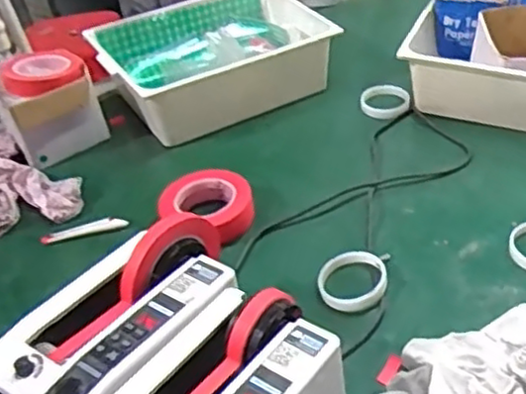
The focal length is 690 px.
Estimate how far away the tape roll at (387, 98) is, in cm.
118.4
